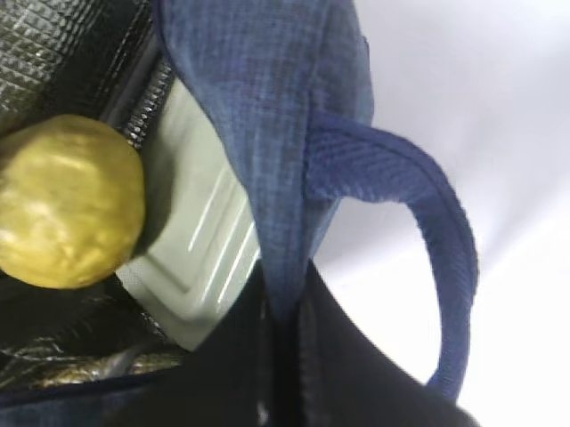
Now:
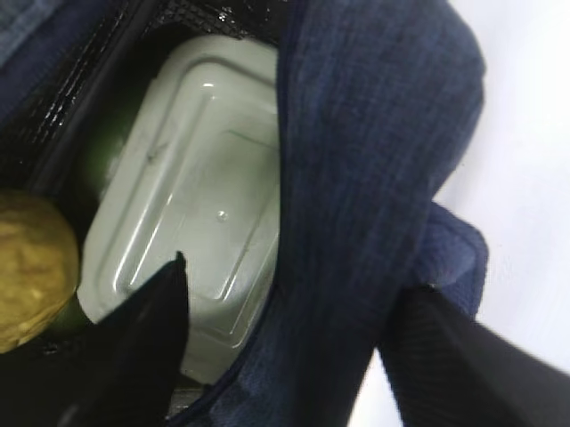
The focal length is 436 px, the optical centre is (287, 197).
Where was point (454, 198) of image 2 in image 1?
out of view
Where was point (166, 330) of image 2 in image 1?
on the gripper
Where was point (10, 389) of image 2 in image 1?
on the gripper
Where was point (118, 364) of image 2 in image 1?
on the gripper
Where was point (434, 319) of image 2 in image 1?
on the gripper
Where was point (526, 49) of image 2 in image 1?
out of view
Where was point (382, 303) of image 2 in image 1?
on the gripper
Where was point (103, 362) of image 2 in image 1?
on the gripper
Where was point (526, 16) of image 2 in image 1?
out of view
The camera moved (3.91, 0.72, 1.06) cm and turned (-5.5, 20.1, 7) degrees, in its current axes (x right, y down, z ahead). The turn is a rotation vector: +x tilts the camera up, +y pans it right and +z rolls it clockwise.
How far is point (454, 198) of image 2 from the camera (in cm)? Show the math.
Match in image 1: out of view, so can't triangulate
Depth ≈ 27.1 cm
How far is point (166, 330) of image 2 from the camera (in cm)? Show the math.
Match in image 1: it moves with the camera, so can't triangulate
Depth ≈ 9.6 cm
